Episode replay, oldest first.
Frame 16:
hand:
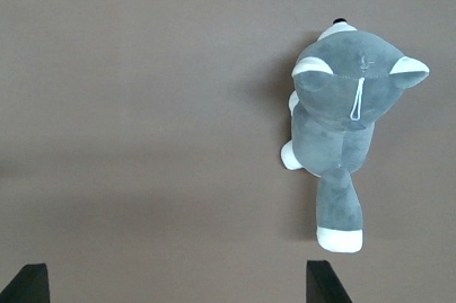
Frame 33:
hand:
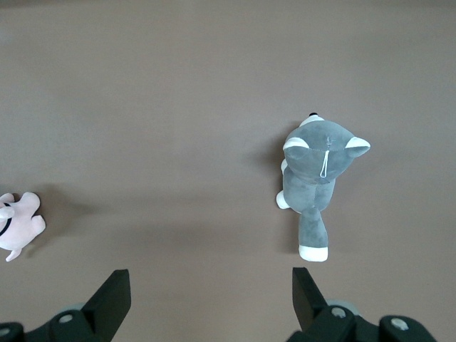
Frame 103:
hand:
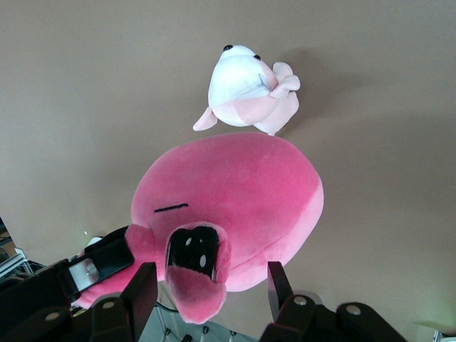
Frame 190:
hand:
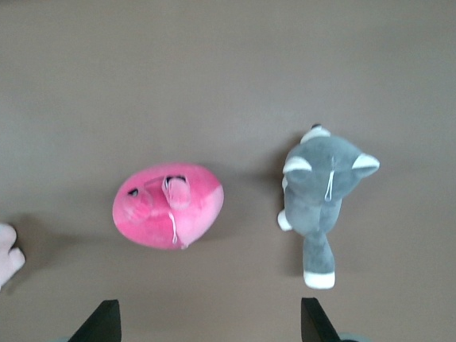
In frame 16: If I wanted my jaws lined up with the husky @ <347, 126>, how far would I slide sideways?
17.0 cm to the right

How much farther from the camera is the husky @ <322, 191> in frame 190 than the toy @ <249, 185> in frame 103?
27.6 cm

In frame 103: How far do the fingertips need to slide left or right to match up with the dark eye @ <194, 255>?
1.0 cm to the left

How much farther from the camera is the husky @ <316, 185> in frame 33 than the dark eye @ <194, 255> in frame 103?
34.1 cm

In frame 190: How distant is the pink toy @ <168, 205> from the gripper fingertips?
~29.6 cm

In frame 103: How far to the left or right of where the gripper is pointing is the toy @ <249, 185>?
2.5 cm to the right

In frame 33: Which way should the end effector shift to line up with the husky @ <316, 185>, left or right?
right

